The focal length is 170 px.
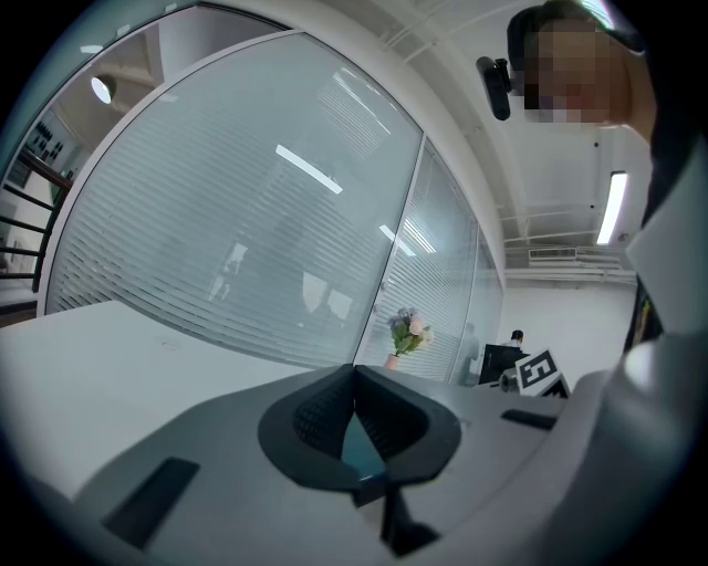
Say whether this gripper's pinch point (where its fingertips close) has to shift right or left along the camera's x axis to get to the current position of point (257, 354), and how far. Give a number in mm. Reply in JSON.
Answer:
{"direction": "left", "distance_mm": 284}

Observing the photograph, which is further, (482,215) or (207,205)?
(482,215)

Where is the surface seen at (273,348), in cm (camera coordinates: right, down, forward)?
(-23.7, 19.9, 45.2)

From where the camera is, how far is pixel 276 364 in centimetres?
44.2

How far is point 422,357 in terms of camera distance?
2.839 ft

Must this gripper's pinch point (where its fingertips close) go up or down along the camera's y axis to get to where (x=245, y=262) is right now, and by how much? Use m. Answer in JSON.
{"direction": "up", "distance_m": 0.108}

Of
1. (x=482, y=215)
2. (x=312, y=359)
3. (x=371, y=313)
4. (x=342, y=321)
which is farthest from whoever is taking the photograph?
(x=482, y=215)

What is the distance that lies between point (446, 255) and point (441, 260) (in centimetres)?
7.5

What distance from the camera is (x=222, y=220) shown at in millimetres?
367

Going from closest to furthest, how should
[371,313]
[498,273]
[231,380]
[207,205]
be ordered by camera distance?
[207,205] < [231,380] < [371,313] < [498,273]

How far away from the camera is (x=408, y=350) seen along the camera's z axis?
22.03 inches

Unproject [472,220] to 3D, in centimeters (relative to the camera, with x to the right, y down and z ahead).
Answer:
(115.8, -60.0, 135.7)

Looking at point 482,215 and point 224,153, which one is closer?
point 224,153

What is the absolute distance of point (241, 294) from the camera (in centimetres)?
40.5

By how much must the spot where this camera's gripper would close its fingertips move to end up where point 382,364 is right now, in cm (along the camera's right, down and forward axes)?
(12.0, 30.8, 57.5)

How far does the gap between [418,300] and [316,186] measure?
0.695 meters

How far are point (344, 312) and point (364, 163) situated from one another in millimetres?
622

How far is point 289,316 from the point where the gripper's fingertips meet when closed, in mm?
424

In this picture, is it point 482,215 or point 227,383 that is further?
point 482,215

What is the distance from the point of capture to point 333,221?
554 mm

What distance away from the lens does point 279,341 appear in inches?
18.21

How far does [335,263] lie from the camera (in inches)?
22.18

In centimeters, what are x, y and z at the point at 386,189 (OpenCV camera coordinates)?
(15.2, -42.1, 69.0)

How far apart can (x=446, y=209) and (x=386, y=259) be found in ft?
2.410

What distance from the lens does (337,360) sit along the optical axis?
1.882 ft

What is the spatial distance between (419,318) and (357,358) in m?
0.277

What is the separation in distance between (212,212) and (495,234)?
2.861 m
